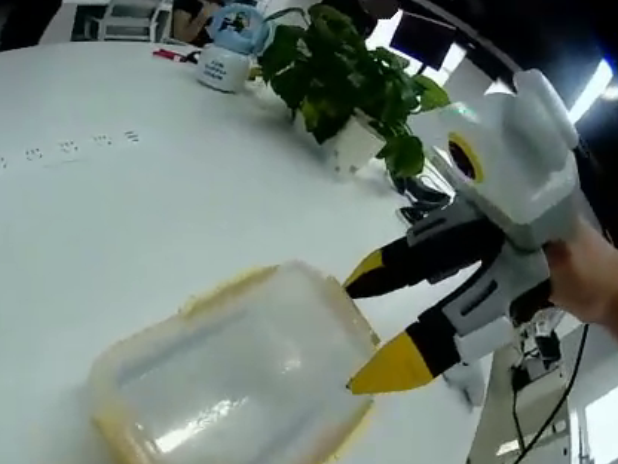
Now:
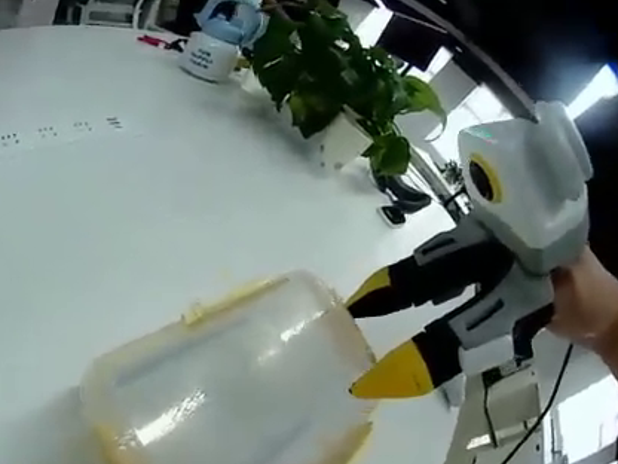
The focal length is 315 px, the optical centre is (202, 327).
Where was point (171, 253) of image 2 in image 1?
[186, 257]
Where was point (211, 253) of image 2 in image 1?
[225, 257]
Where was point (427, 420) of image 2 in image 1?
[446, 420]
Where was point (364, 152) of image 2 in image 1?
[378, 154]
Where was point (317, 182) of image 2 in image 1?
[333, 186]
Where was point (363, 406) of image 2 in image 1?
[363, 400]
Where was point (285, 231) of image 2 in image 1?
[300, 234]
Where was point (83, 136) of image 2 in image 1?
[102, 149]
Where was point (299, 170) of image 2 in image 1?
[315, 175]
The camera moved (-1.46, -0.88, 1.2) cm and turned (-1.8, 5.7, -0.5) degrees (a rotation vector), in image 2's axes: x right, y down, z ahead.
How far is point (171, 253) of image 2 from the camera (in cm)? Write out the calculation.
Match in image 1: (186, 257)
Lens distortion: small
Corrected for the turn = (186, 257) rotated by (1.8, -5.7, 0.5) degrees = (155, 245)
Shift in x = 155 - 171 = -16 px
Pixels from centre = 155 - 202 = -47 px
Depth = (focal length * move right - pixels from centre * move ahead) / shift = (315 * (-1.46) - (-47) * 1.2) / (-16) = (-459.9 - (-56.4)) / (-16) = -403.5 / (-16) = 25.2 cm
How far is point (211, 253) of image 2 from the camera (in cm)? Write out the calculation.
Match in image 1: (225, 257)
Lens distortion: small
Corrected for the turn = (225, 257) rotated by (1.8, -5.7, 0.5) degrees = (194, 247)
Shift in x = 194 - 211 = -17 px
Pixels from centre = 194 - 202 = -8 px
Depth = (focal length * move right - pixels from centre * move ahead) / shift = (315 * (-1.46) - (-8) * 1.2) / (-17) = (-459.9 - (-9.6)) / (-17) = -450.3 / (-17) = 26.5 cm
